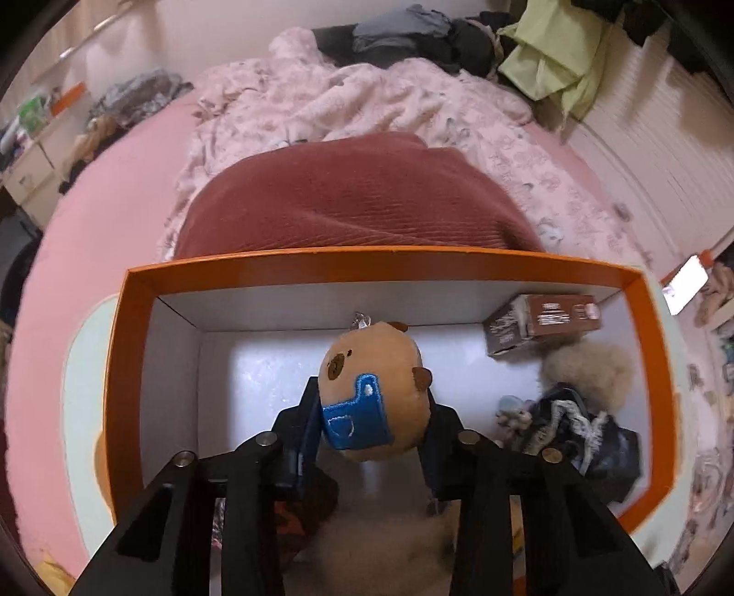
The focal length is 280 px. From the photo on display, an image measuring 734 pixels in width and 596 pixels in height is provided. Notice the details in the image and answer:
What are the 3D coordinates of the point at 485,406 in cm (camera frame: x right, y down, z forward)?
(6.9, 5.6, 15.0)

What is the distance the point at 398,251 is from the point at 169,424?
0.448 ft

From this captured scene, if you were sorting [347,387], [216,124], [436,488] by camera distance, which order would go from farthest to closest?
[216,124], [347,387], [436,488]

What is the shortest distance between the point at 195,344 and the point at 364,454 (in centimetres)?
11.9

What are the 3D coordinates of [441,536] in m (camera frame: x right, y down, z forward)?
(0.041, 0.126, 0.119)

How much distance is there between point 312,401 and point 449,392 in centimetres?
8.7

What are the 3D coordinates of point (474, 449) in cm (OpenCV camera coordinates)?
(3.0, 4.0, 7.1)

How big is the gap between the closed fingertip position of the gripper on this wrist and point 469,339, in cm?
7.4

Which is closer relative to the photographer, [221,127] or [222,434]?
[222,434]

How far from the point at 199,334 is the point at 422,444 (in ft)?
0.453

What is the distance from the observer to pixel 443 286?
0.125 m

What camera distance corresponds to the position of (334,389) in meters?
0.093

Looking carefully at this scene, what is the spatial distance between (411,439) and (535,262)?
0.293 feet

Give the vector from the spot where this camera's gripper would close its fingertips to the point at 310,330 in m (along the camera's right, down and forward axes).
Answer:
(-0.032, -0.024, 0.026)

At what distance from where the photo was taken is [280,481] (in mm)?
63

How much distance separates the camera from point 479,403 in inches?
5.94

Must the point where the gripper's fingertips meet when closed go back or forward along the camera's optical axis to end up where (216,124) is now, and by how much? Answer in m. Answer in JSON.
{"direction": "forward", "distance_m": 0.177}

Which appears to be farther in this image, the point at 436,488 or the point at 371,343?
the point at 371,343

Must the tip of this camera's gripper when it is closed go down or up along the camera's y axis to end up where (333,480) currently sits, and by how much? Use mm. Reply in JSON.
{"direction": "down", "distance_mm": 53}

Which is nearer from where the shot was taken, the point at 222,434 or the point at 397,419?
the point at 397,419

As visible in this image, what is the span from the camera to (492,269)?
113mm

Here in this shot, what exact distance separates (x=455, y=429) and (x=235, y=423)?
0.367ft

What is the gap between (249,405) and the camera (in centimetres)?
13.5

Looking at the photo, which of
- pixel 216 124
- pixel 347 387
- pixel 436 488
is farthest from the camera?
pixel 216 124

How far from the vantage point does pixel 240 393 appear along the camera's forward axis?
0.452 feet

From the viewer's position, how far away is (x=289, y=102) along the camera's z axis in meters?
0.342

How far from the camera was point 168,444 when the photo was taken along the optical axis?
10.5 centimetres
